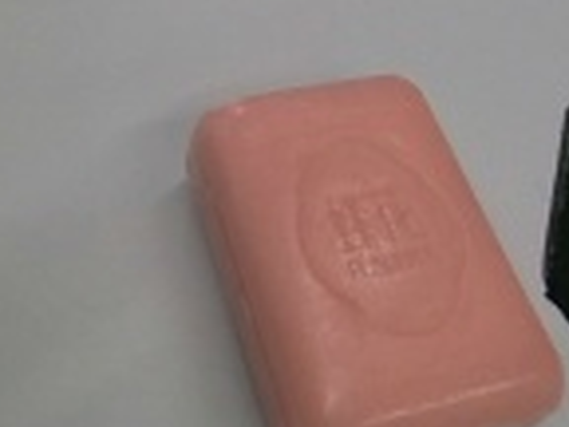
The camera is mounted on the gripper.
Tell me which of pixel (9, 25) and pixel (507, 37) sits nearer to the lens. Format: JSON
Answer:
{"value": "pixel (9, 25)"}
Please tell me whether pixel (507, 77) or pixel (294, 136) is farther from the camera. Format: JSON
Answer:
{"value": "pixel (507, 77)"}
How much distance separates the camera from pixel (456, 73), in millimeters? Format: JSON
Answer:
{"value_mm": 235}
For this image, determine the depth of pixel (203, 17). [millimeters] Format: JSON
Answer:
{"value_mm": 226}
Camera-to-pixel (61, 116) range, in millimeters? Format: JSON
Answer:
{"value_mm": 202}
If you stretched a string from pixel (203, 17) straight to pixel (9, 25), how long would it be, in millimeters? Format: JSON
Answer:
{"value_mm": 51}
